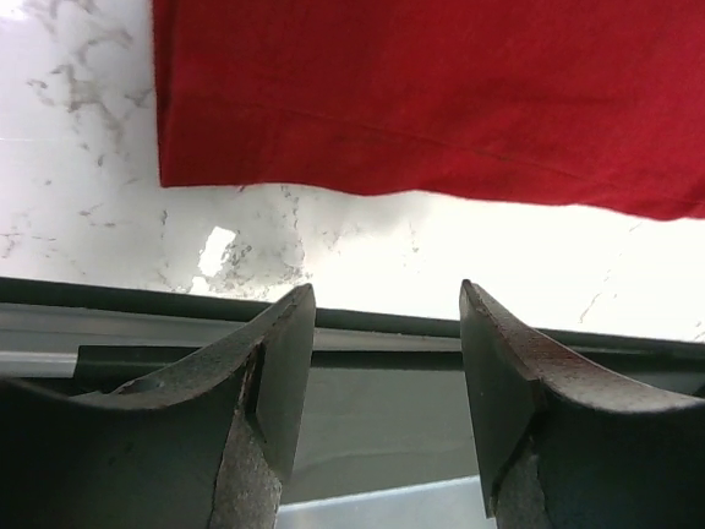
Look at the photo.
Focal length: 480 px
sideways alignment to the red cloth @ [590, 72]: 62 mm to the right
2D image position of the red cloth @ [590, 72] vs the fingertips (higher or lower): higher
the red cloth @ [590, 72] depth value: 142 mm
